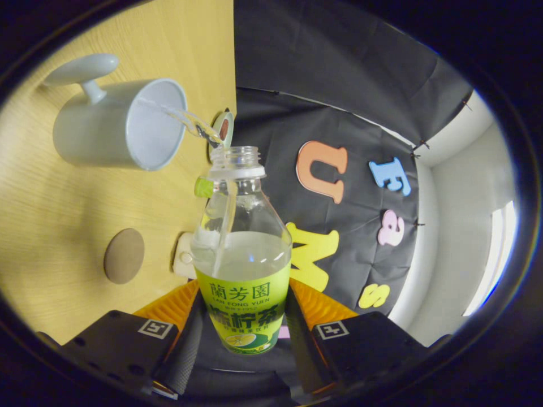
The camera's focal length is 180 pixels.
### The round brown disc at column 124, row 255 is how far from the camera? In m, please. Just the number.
0.201

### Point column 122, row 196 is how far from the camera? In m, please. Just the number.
0.192

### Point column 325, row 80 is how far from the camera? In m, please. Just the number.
0.690

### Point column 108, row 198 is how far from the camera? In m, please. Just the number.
0.160

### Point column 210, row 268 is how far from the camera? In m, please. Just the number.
0.090

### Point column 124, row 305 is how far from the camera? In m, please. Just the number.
0.176

